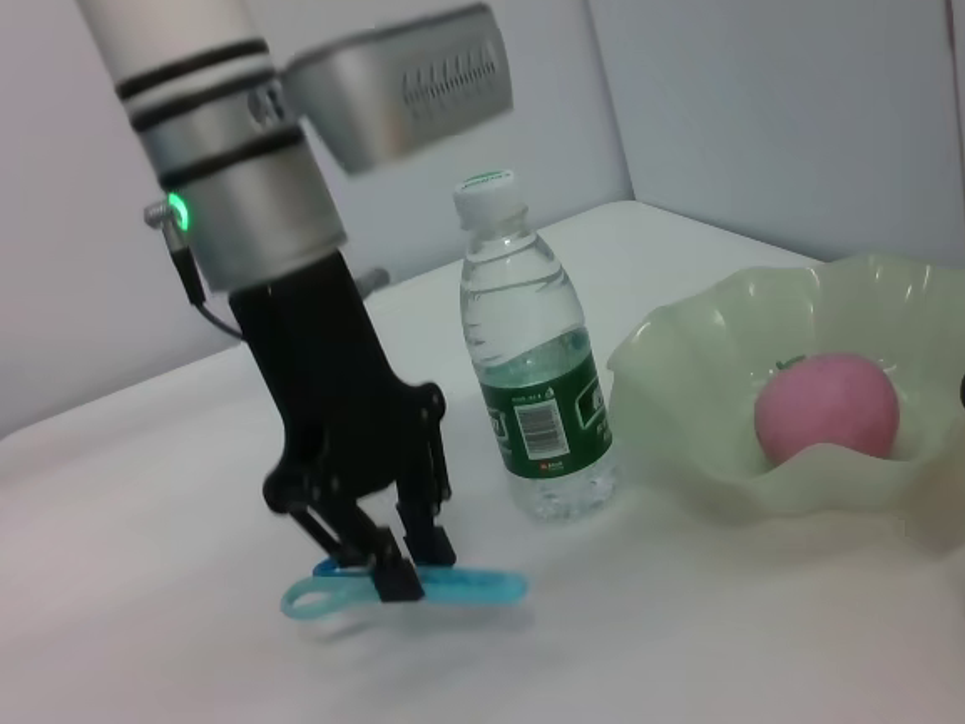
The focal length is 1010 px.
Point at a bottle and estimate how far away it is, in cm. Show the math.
Pixel: (522, 315)
Endpoints: (486, 175), (572, 517)
Span in pixels = sqrt((572 - 486)^2 + (517 - 175)^2) = 353 px
Actual span: about 18.0 cm
Distance = focal length * actual span / span in pixels = 1010 * 18.0 / 353 = 51.5 cm
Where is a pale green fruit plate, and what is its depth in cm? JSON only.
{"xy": [693, 368], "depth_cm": 57.5}
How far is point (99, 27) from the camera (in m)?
0.331
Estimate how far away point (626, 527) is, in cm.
50.6
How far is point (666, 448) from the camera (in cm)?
47.2
